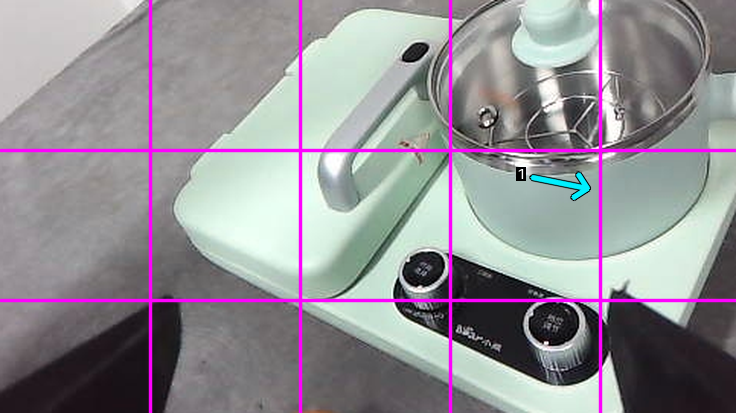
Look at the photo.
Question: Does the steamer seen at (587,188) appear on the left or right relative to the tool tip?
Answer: right

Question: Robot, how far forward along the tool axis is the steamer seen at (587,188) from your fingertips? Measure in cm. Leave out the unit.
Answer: 22.0

